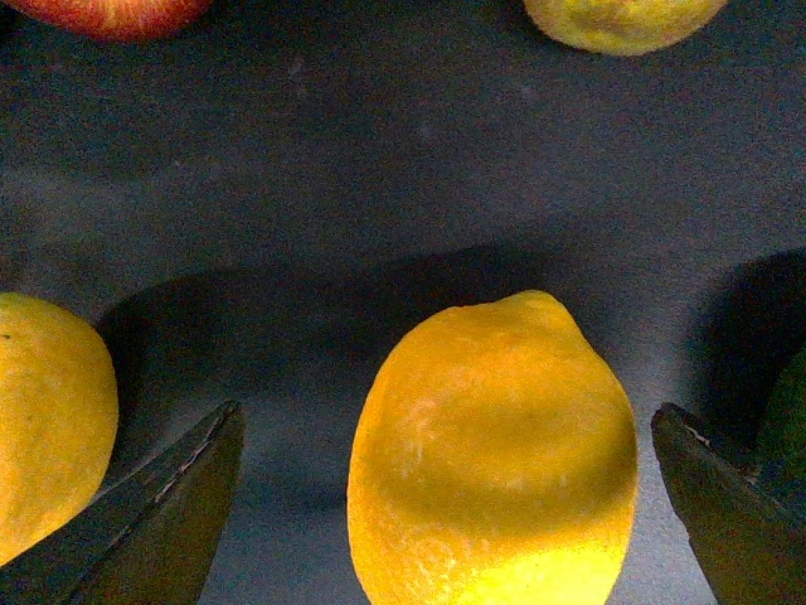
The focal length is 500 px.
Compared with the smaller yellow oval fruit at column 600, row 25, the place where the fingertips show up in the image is lower.
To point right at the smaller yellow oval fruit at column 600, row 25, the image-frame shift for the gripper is up.
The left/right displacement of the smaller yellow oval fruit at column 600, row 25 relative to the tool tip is 4.2 centimeters to the right.
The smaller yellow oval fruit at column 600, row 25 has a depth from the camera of 12.7 centimeters.
